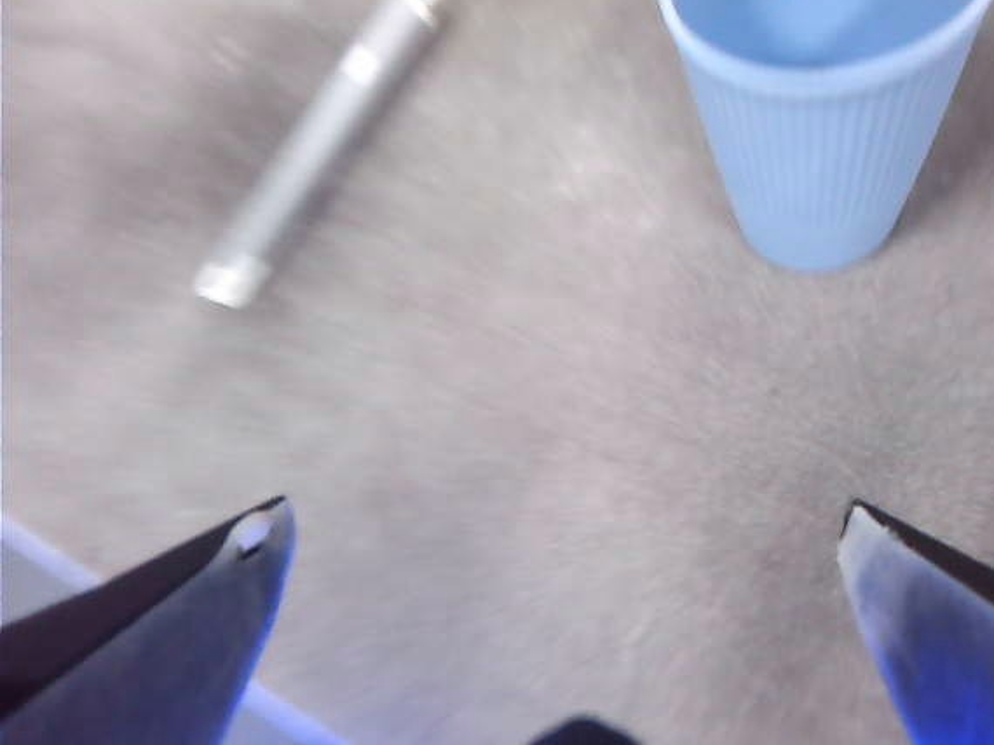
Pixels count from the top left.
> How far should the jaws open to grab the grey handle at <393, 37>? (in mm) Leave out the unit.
24
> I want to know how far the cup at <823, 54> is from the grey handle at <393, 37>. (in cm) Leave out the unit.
20.1
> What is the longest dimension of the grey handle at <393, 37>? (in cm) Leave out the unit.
17.0
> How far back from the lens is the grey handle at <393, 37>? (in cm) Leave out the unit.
36.7
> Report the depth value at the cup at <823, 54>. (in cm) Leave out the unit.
26.8
